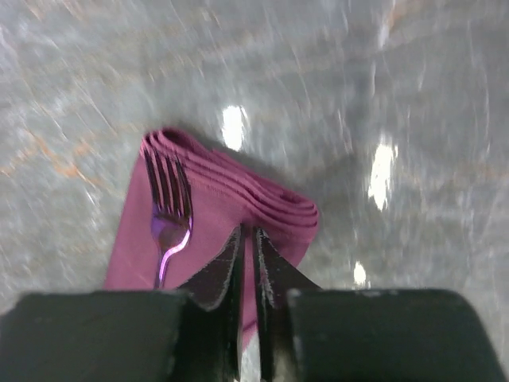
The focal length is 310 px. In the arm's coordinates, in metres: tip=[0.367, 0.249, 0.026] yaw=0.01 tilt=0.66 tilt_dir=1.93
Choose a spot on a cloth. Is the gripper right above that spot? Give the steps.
Cloth: pixel (231, 196)
Spot straight below the gripper: (248, 235)
Gap right in the image ≈ -0.010 m
Gap up in the image ≈ 0.018 m
Image right, in the arm's axes = (cos(yaw), sin(yaw)) = (cos(0.01), sin(0.01)) = (1.000, 0.010)
Image up, in the arm's axes = (-sin(yaw), cos(yaw)) = (-0.010, 1.000)
Move = gap right × image right + gap up × image up = -0.010 × (1.000, 0.010) + 0.018 × (-0.010, 1.000) = (-0.010, 0.018) m
New position = tip + move = (0.367, 0.249) + (-0.010, 0.018) = (0.357, 0.267) m
Distance to move = √((-0.010)² + 0.018²) = 0.021 m
Lined up (within 0.02 m)? 0.021 ≥ 0.02, so no
